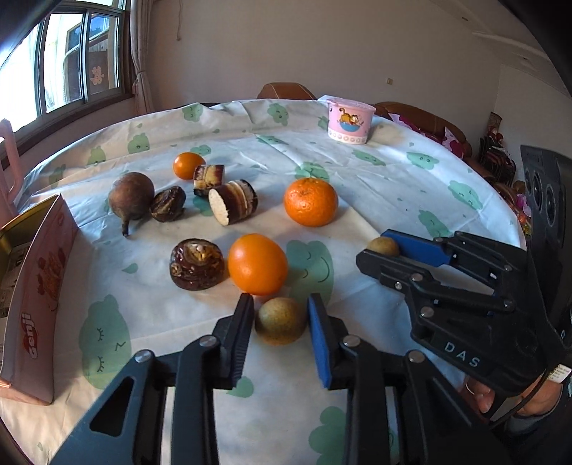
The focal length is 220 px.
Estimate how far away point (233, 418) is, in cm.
7.9
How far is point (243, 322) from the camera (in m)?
0.092
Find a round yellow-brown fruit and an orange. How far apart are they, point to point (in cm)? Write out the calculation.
Round yellow-brown fruit: pixel (281, 320), depth ≈ 9.7 cm
Orange: pixel (257, 260), depth ≈ 11.6 cm
Gap in the image plane ≈ 3.0 cm
Depth gap = 11.6 − 9.7 = 1.9 cm
Straight-line distance = √(gap in the image plane² + depth gap²) = √(3.0² + 1.9²) = 3.6 cm
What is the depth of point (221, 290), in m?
0.133
